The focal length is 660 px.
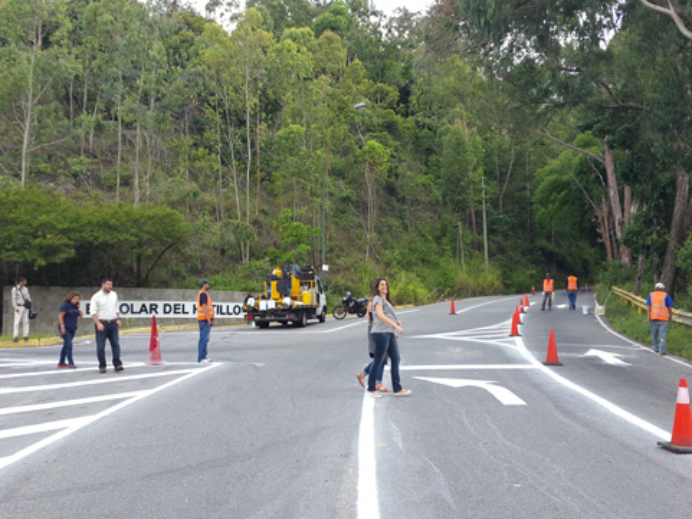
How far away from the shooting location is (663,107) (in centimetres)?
2157

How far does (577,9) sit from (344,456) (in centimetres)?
1774

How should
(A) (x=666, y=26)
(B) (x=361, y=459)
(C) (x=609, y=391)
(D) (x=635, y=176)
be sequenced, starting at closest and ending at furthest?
1. (B) (x=361, y=459)
2. (C) (x=609, y=391)
3. (A) (x=666, y=26)
4. (D) (x=635, y=176)

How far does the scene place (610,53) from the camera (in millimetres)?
22766

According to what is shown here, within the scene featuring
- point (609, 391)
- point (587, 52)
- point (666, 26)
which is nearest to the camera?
point (609, 391)

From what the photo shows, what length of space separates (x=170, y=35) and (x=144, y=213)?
2130 centimetres

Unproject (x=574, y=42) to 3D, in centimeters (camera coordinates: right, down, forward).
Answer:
(798, -759, 2292)

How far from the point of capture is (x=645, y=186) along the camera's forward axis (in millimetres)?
29155

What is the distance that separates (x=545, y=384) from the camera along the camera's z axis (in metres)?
11.3

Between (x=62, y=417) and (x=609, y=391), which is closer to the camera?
(x=62, y=417)

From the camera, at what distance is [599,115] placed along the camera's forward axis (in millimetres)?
27849

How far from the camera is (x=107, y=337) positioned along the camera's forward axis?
12.9m

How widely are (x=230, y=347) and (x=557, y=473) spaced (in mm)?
14097

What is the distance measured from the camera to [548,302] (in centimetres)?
3782

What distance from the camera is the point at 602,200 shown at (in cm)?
5776

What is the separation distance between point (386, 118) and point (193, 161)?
23.5 metres

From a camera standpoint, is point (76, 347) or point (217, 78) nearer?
point (76, 347)

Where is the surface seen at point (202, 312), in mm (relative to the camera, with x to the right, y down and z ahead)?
(-3198, 1183, 14552)

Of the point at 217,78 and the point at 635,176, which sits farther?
the point at 217,78

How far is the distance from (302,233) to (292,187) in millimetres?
9253

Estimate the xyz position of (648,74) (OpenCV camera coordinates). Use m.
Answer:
(10.37, -6.37, 22.55)

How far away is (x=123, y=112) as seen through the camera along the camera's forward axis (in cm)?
3649

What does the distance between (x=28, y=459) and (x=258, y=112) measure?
130ft
